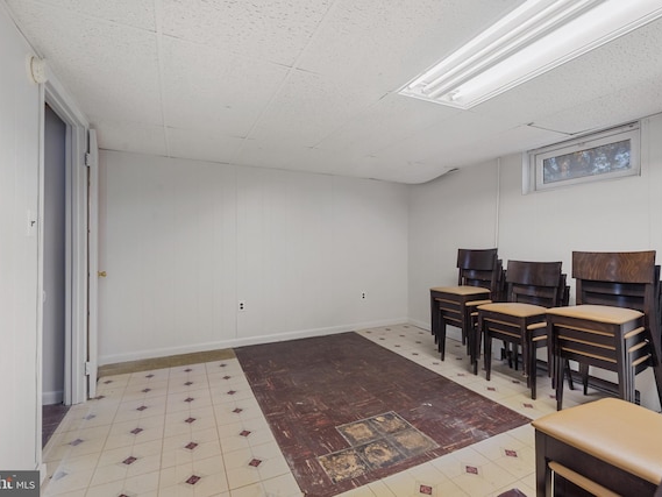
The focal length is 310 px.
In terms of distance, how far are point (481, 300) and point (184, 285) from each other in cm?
358

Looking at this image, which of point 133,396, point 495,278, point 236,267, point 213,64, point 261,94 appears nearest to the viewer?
point 213,64

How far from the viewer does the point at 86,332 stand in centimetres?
278

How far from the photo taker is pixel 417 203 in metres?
5.28

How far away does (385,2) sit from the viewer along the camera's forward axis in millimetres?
1425

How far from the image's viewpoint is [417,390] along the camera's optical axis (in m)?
2.88

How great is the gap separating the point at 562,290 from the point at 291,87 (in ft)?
10.0

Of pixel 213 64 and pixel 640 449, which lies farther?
pixel 213 64

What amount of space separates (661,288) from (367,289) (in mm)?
3382

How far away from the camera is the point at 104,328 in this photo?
3536 millimetres

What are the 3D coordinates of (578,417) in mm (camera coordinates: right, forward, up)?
(909, 1129, -619)

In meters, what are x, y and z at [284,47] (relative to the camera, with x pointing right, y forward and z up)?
(-0.26, 1.72, 1.12)

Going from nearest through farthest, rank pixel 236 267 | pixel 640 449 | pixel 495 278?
pixel 640 449 < pixel 495 278 < pixel 236 267

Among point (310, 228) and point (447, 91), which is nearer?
point (447, 91)

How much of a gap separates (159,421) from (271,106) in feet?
8.60

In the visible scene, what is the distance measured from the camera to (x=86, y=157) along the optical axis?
111 inches

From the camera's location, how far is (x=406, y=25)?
5.13 feet

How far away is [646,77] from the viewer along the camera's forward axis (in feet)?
6.64

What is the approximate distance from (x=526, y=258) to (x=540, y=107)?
1761mm

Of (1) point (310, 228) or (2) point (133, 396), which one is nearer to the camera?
(2) point (133, 396)

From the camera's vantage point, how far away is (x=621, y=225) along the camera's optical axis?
2.77 meters

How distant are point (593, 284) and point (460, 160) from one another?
2.01 meters

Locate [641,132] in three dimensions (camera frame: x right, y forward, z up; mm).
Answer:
(2679, 2656, 1001)
